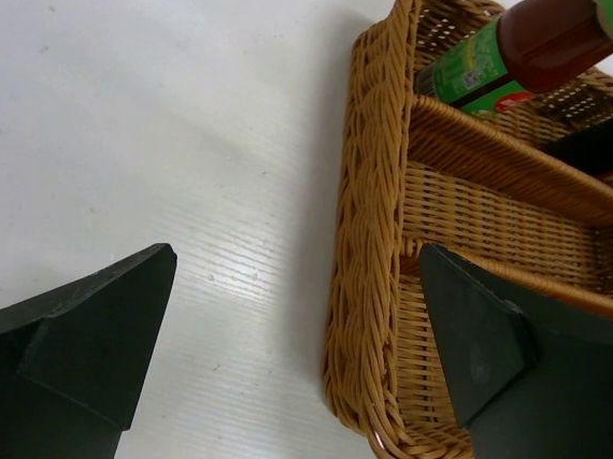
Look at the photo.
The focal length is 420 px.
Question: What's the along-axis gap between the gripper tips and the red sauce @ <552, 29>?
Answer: About 12.1 cm, forward only.

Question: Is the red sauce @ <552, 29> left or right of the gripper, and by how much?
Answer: That's 12.8 cm right.

